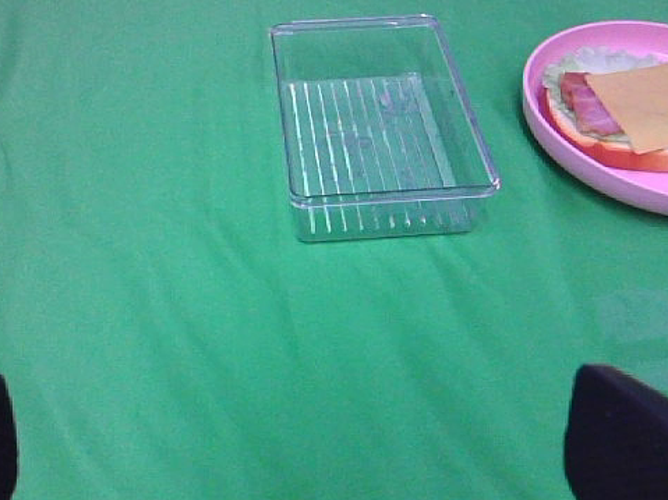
[request] Along the optical axis, what's the offset from the spot at pixel <597, 477> to the spot at pixel <576, 202>? Reply in plain English.
[reply] Estimated 38.3 centimeters.
[request] How far is the spot at pixel <624, 53> beyond the spot at pixel <290, 327> as seen from the camera? Reply in plain English.
[reply] I'd say 15.7 centimeters.
[request] Depth reading at the spot at pixel <294, 17>? Reply in plain English.
[reply] Estimated at 62.3 centimeters.
[request] Can you tell how far the spot at pixel <184, 195> is from the camera? Reply in plain English.
[reply] About 48.0 centimeters.
[request] The spot at pixel <74, 213> — depth? Reply in plain English.
[reply] It's 46.3 centimeters away.
[request] How far would I have to move to get from the spot at pixel <576, 202> to the spot at pixel <290, 327> in a straight line? Reply in plain English.
[reply] I get 22.7 centimeters.
